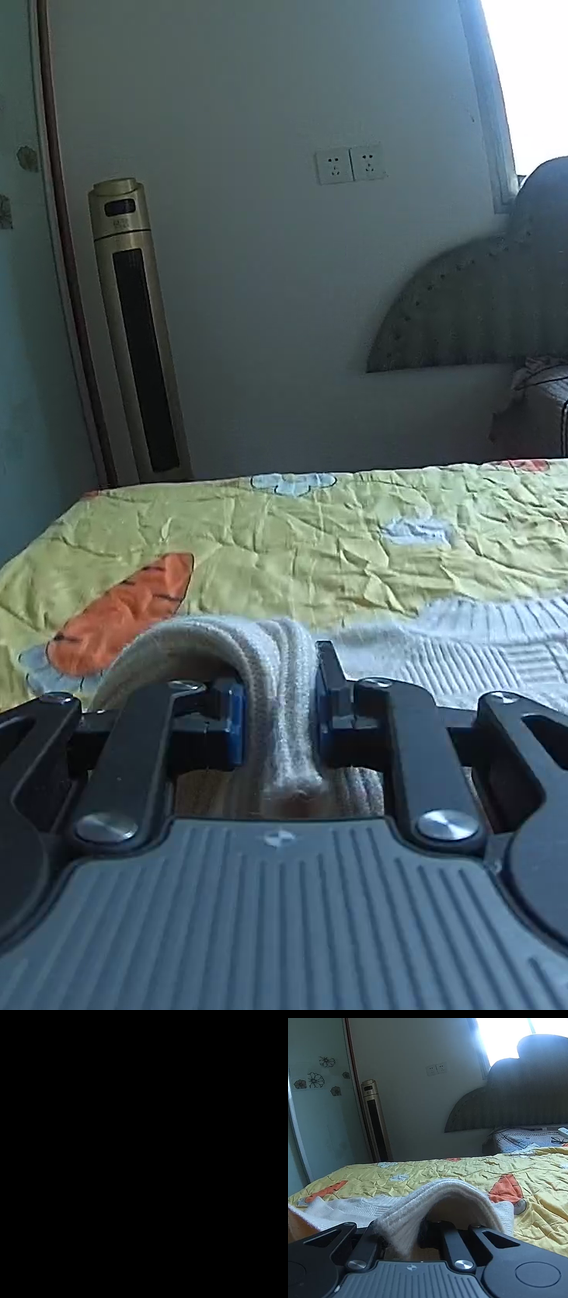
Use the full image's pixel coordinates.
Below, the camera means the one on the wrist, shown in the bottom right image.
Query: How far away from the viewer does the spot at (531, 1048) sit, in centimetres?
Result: I'd estimate 109.0 centimetres.
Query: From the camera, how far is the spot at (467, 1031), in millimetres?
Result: Approximately 1225 millimetres.
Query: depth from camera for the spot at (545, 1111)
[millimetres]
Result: Depth: 1226 millimetres.
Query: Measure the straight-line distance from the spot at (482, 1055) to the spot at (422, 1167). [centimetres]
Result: It comes to 115.2 centimetres.
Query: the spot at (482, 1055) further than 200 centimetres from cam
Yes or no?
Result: no
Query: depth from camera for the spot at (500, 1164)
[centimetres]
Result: Looks like 59.5 centimetres.
